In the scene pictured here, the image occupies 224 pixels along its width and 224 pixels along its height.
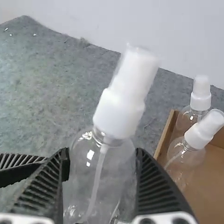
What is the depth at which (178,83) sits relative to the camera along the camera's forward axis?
1.509 feet

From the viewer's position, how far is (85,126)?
378 mm

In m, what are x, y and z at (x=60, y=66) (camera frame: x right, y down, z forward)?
(-0.121, -0.107, 0.497)

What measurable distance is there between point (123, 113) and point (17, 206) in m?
0.06

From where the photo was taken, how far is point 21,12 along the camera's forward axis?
656 mm

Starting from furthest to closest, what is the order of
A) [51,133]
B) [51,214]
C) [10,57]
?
1. [10,57]
2. [51,133]
3. [51,214]

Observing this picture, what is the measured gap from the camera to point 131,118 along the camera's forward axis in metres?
0.11

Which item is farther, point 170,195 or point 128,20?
point 128,20

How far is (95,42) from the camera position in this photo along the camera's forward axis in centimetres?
56.0

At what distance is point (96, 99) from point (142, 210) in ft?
1.15

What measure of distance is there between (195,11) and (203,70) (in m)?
0.12

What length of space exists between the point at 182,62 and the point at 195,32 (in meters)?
0.07

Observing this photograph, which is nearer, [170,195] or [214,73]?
[170,195]

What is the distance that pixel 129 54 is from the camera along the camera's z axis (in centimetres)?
10.3

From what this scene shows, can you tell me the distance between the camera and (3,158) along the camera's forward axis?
0.16 metres

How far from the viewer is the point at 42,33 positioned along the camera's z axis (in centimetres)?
60.2

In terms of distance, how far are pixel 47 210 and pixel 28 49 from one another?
0.54 metres

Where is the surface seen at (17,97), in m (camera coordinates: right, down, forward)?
(-0.190, -0.029, 0.427)

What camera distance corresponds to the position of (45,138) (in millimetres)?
361

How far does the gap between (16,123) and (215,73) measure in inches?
15.91

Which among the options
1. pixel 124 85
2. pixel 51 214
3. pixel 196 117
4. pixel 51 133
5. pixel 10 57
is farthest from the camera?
pixel 10 57

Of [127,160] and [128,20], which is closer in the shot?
[127,160]

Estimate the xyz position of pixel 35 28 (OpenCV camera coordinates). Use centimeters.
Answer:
(-22.4, -24.6, 62.1)
